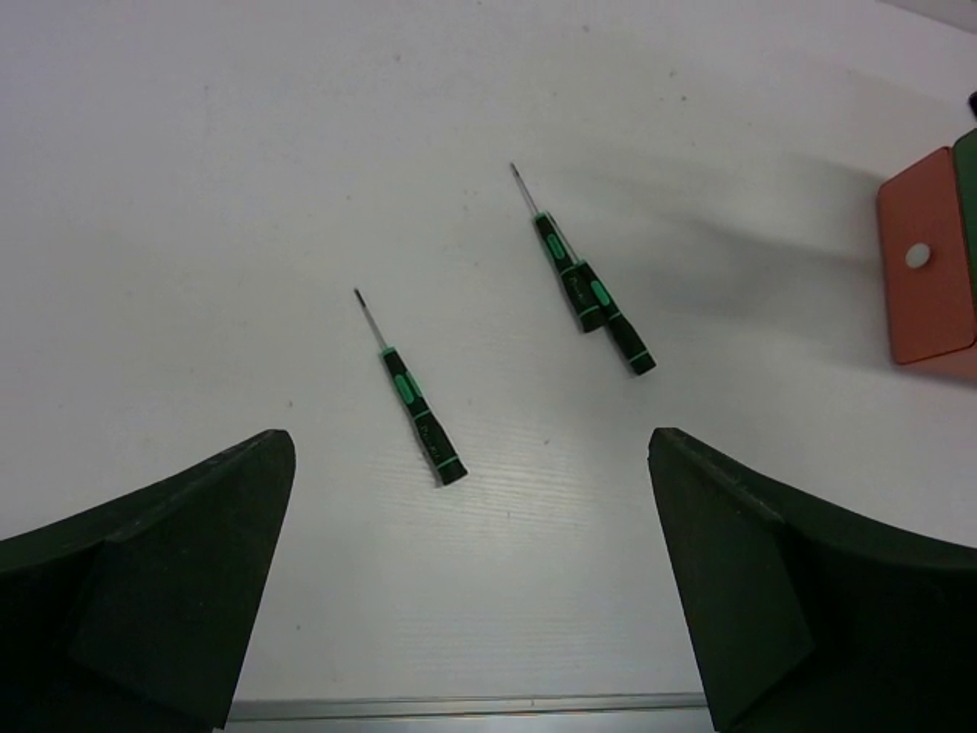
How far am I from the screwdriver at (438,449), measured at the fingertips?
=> 23.1 cm
